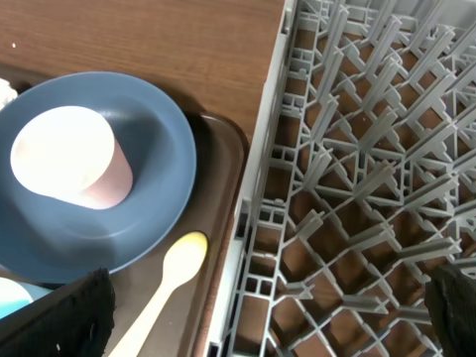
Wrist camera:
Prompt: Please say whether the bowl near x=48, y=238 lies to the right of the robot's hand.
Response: no

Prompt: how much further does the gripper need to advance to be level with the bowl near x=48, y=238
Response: 0.178 meters

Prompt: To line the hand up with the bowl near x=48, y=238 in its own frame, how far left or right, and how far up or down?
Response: left 0.207 meters / down 0.108 meters

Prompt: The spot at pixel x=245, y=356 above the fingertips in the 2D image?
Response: no

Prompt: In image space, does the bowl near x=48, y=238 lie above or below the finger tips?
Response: above

